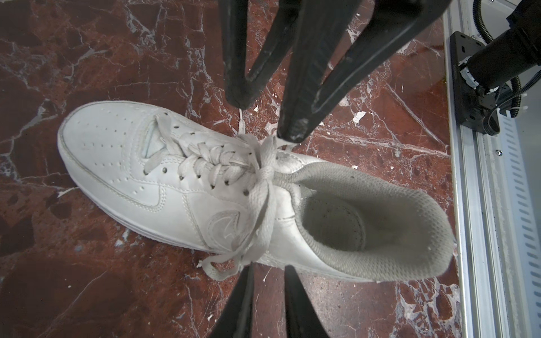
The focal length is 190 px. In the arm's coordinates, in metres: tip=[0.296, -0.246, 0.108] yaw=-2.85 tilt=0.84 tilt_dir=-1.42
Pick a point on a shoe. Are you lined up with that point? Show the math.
Shoe: pixel (205, 190)
Going straight down, the gripper lands at: (251, 261)
Offset right in the image: about -0.039 m
Offset up in the image: about 0.047 m
Image right, in the arm's axes = (cos(yaw), sin(yaw)) = (cos(-2.85), sin(-2.85)) = (-0.958, -0.287)
Image up, in the arm's axes = (-sin(yaw), cos(yaw)) = (0.287, -0.958)
Move = offset right * image right + offset up * image up = -0.039 * (-0.958, -0.287) + 0.047 * (0.287, -0.958) = (0.051, -0.034) m
Goal = tip + move = (0.296, -0.246) + (0.051, -0.034) = (0.347, -0.280) m
Length of the move = sqrt(0.051^2 + (-0.034)^2) = 0.061 m
Lined up (within 0.02 m)? 0.061 >= 0.02, so no
